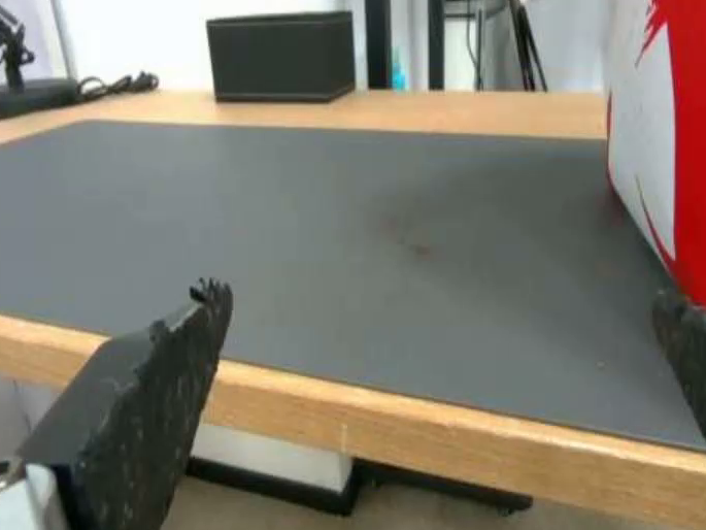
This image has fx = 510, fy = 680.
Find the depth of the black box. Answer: 0.749 m.
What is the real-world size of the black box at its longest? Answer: 0.222 m.
